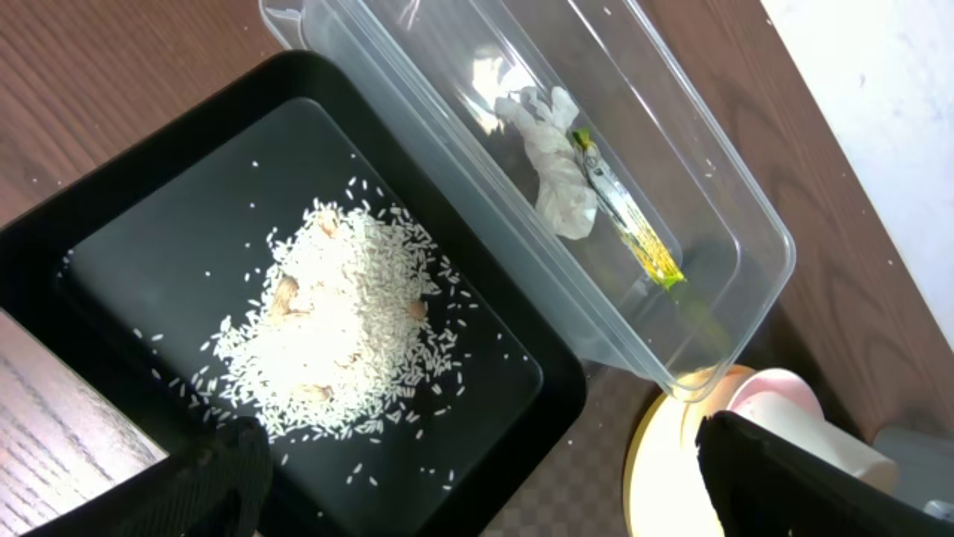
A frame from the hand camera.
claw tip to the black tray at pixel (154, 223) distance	24.4 cm
